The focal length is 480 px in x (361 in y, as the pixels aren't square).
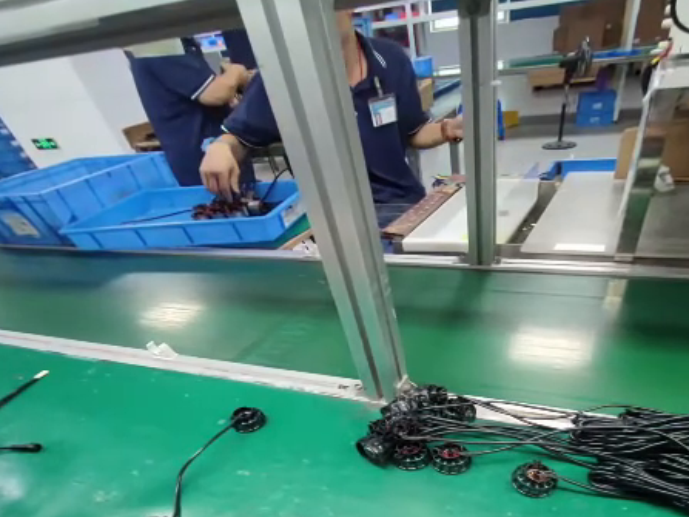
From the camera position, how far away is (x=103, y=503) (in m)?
0.441

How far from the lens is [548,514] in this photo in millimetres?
332

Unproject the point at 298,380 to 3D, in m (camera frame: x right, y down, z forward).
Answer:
(-0.060, 0.206, 0.609)

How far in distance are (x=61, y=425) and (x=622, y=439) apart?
652mm

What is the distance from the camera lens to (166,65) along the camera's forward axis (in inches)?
70.69

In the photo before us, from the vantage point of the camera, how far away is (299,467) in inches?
17.57

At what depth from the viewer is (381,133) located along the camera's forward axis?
141.9cm

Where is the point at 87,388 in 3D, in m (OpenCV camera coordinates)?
(-0.363, 0.241, 0.684)

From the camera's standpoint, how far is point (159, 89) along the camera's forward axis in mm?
1866

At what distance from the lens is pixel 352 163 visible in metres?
0.392

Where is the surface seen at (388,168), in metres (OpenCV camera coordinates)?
(0.129, -0.307, 1.481)

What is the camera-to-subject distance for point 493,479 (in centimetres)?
37.9

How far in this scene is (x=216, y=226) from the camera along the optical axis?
3.906 ft
